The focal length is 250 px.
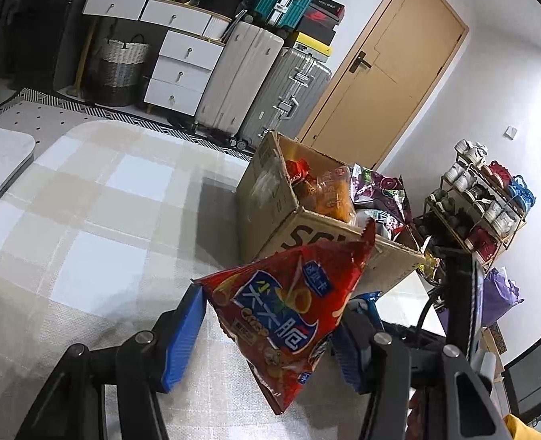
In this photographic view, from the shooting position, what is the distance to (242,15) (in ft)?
3.725

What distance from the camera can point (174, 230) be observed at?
0.251 metres

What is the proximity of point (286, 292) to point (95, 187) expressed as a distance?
0.858ft

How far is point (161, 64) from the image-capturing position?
4.004ft

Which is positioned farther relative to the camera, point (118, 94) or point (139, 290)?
point (118, 94)

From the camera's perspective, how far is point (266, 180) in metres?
0.249

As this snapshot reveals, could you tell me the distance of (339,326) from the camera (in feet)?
0.282

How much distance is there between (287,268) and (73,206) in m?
0.241

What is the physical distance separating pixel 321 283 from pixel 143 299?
0.161m

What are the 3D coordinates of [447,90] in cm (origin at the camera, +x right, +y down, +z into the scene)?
(196.1, -144.0, 190.6)

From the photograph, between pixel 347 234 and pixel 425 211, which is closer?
pixel 347 234

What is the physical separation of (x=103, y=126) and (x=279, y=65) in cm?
139.5

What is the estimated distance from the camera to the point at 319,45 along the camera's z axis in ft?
4.635

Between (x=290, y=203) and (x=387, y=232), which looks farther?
(x=387, y=232)

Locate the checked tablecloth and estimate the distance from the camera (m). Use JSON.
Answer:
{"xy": [83, 214], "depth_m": 0.201}

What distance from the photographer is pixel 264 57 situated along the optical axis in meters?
1.323

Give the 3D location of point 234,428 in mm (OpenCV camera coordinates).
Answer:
(-26, 154, 133)

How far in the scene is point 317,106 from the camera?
6.961 feet
